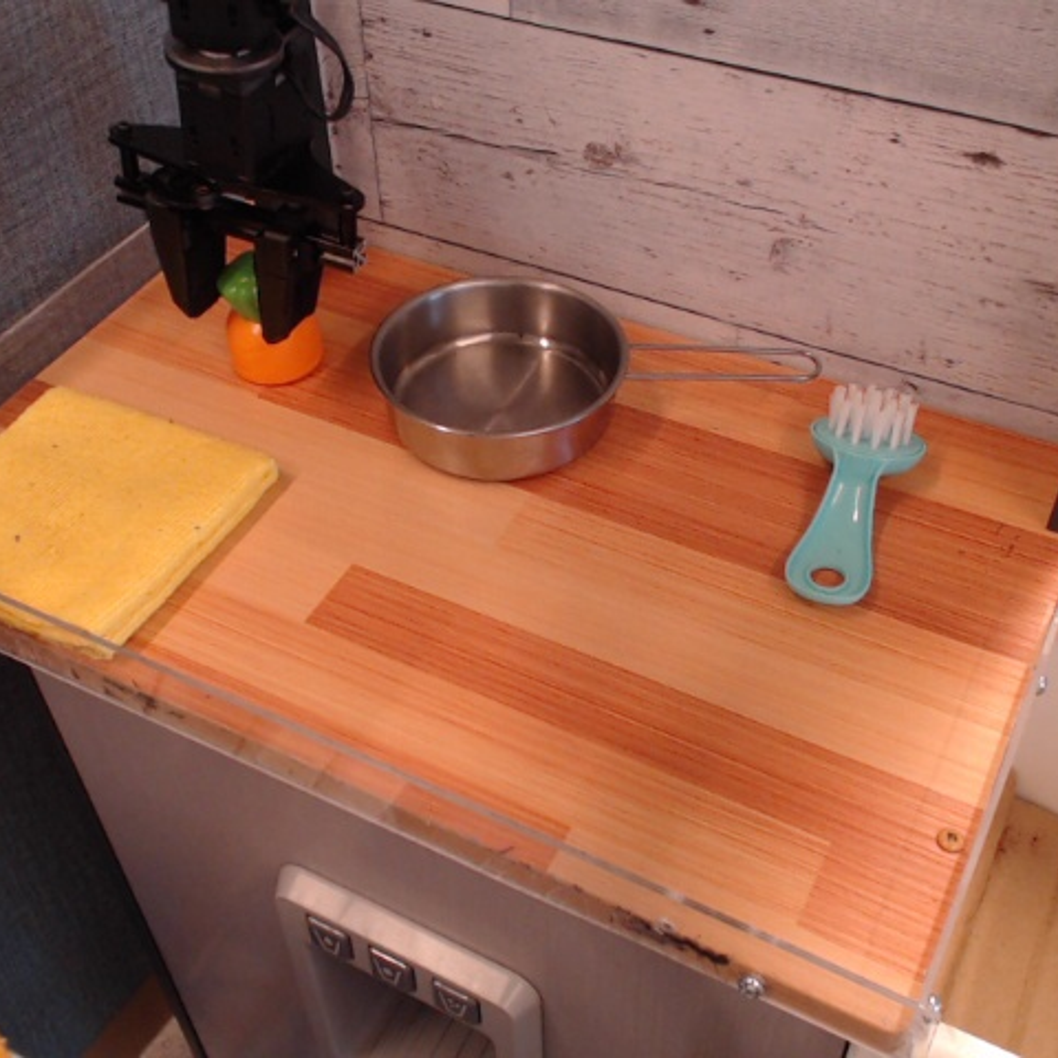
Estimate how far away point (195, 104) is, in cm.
45.4
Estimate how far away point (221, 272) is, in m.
0.53
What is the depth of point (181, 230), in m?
0.49
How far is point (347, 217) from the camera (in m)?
0.47
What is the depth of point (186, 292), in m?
0.51
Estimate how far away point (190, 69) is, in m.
0.43
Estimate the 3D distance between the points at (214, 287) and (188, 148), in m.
0.07
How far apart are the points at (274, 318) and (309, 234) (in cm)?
3.7
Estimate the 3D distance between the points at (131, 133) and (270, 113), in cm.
6.1
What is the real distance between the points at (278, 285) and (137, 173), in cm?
7.1
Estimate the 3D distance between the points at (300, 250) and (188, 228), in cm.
4.9
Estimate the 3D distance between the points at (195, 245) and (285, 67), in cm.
8.1
